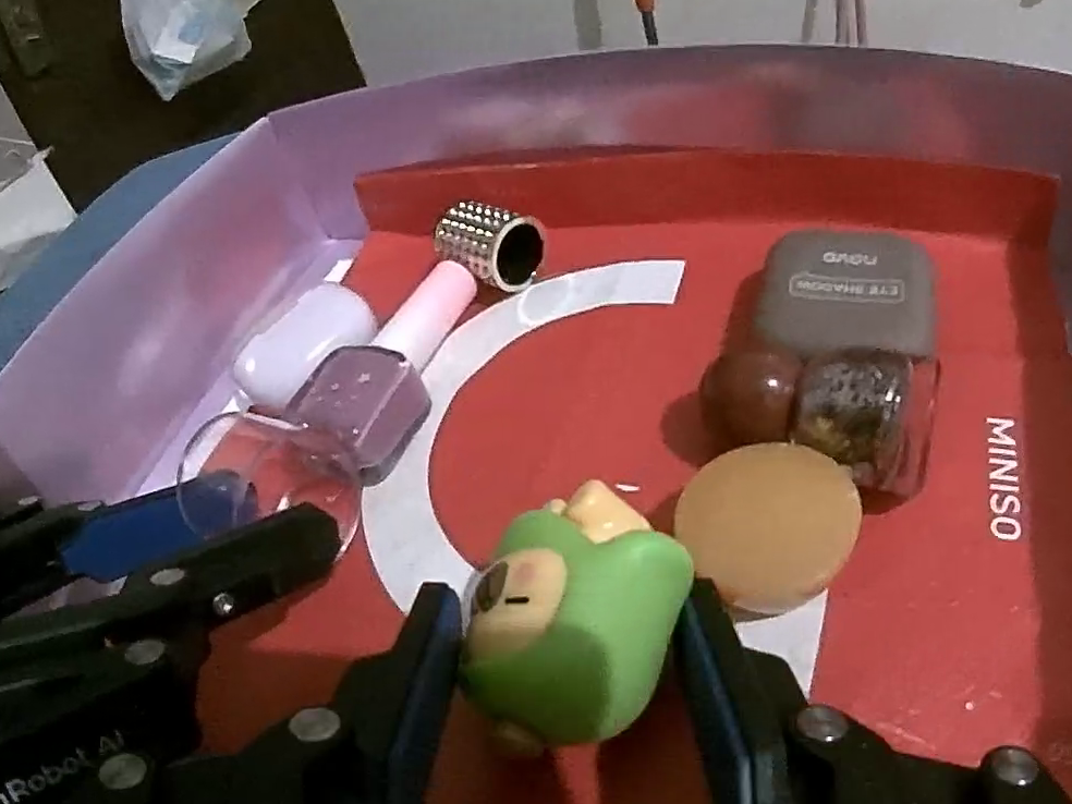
Is the claim 'the grey eyeshadow case seen at 837,290 is not on the left side of the photo' correct? -> yes
Poking the grey eyeshadow case seen at 837,290 so it moves toward the image's vertical centre line: right or left side? -> right
